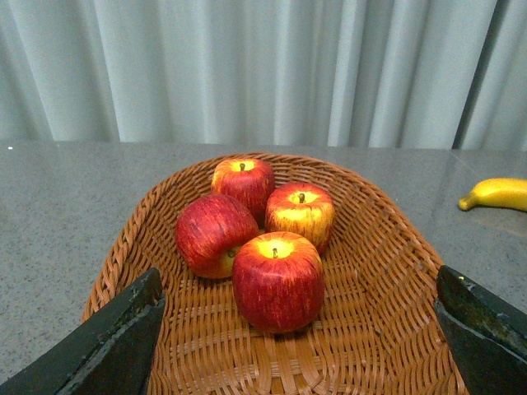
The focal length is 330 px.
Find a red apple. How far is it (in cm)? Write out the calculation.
Position in the image: (300, 209)
Edge pixels: (268, 198), (332, 225)
Apparent size = sqrt((332 - 268)^2 + (225 - 198)^2) = 69 px
True size: about 6.3 cm
Depth = focal length * true size / apparent size = 330 * 6.3 / 69 = 30.1 cm
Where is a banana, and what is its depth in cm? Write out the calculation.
Position in the image: (495, 192)
Edge pixels: (492, 179), (492, 206)
Apparent size = 206 - 179 = 27 px
True size: about 3.7 cm
Depth = focal length * true size / apparent size = 330 * 3.7 / 27 = 45.2 cm
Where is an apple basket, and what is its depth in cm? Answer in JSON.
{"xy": [374, 341], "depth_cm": 24.1}
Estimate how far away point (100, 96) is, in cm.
63.6
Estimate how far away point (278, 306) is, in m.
0.22
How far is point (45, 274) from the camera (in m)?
0.32
